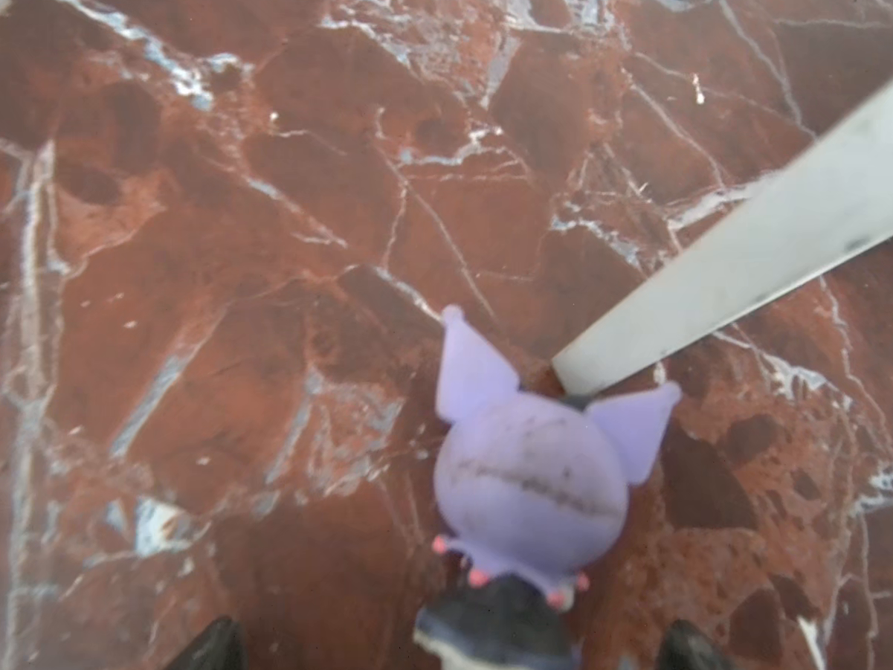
Looking at this frame, how far are the fingertips from the lilac toy at (540, 465)?
[A] 6.4 cm [B] 3.7 cm
B
